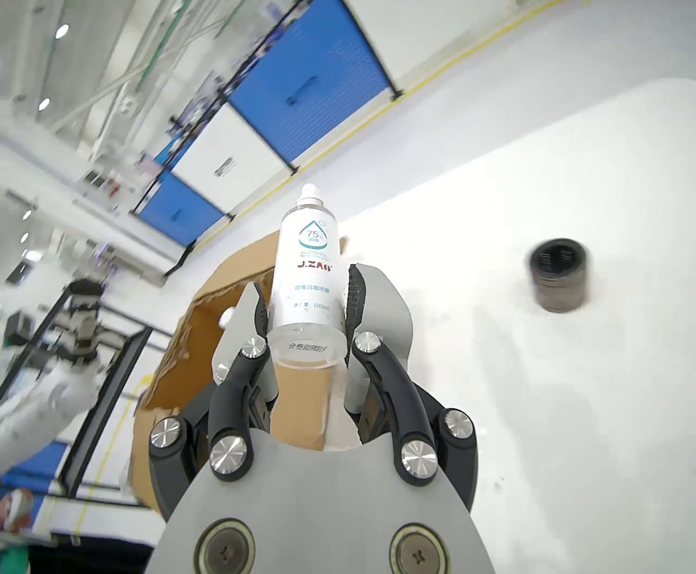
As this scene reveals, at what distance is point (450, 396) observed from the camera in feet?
1.011

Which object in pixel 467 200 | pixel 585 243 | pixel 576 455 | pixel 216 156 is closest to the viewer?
pixel 576 455

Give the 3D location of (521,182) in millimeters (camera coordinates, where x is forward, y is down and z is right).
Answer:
(392, -156, 303)

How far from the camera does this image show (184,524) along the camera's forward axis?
1.97 inches

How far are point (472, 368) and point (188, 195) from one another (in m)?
4.235

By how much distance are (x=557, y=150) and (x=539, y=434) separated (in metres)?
0.407

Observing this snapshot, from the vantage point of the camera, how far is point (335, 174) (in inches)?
103.29

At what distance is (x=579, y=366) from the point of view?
0.240 m

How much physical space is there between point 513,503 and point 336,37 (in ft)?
10.238

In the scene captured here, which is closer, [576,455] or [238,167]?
[576,455]

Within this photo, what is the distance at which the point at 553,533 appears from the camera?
0.633ft

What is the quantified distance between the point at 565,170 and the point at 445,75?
2.575 meters

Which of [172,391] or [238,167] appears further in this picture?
[238,167]

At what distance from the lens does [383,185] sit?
1.921 meters

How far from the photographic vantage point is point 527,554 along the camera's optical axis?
19.6cm

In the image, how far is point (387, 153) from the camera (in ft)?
7.006

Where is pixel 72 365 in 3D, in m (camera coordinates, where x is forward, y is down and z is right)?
(0.514, 0.168, -0.510)
